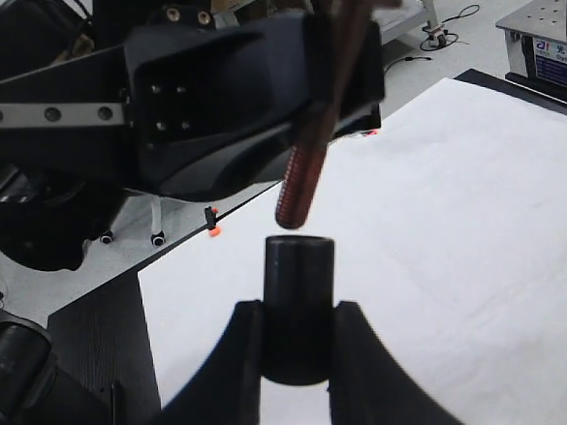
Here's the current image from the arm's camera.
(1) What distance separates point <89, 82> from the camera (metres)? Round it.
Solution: About 0.15 metres.
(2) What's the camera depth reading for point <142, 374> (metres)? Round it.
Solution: About 0.59 metres.
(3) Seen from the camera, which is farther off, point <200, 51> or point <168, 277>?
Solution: Point <168, 277>.
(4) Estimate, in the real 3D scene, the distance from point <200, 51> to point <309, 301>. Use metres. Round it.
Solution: About 0.07 metres.
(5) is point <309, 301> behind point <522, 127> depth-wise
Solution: No.
